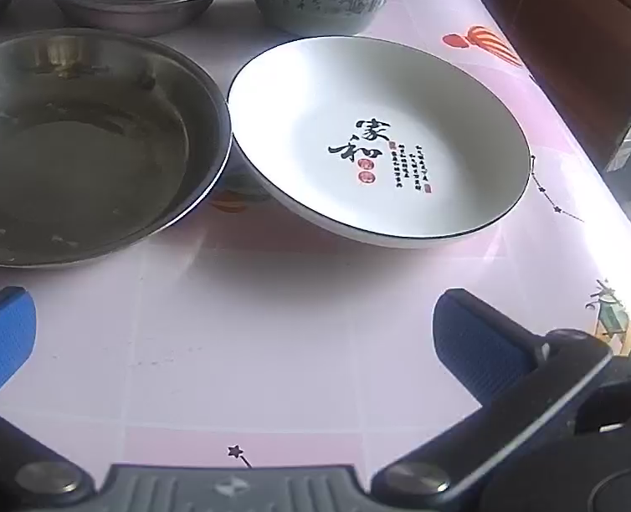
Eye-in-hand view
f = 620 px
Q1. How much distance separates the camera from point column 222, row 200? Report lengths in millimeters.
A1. ~340mm.

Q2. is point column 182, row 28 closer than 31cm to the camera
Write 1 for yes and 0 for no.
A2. 0

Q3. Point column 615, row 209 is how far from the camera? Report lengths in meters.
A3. ~0.406m.

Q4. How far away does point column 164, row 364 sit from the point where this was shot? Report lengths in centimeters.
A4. ~27.1cm.

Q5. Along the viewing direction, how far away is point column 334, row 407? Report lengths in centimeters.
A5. ~27.2cm.

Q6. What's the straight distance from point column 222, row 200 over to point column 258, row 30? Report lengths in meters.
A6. ~0.189m.

